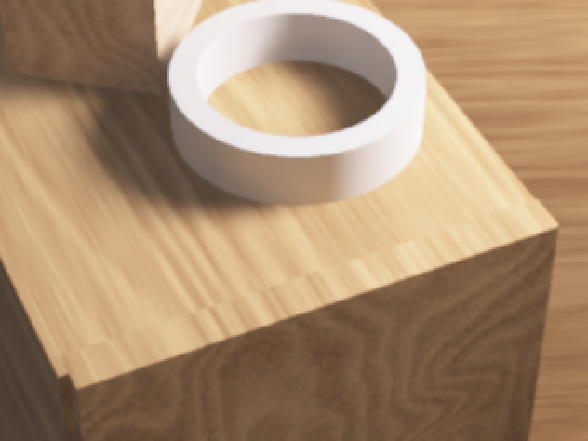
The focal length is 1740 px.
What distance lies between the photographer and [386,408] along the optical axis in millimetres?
655

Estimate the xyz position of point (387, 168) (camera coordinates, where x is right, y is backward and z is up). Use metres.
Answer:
(0.035, -0.644, 0.019)

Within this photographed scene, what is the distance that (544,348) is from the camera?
1.02 meters

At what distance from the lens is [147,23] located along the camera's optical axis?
66.0cm

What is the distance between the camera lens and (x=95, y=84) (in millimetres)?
687

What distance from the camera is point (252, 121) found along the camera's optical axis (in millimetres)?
673

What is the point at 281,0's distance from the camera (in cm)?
69.0

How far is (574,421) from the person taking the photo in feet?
3.51

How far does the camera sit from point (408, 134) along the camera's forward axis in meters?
0.65

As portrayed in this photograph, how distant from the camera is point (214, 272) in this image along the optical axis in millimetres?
613
